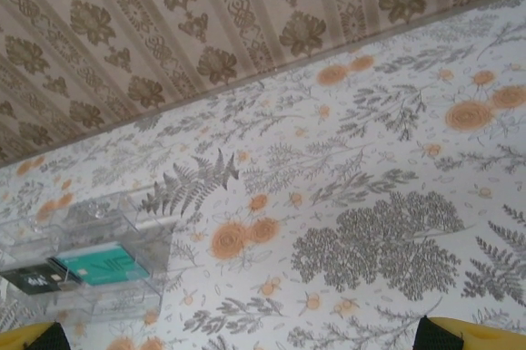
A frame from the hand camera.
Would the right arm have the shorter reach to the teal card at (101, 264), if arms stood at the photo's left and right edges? no
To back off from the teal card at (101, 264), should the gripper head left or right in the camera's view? right
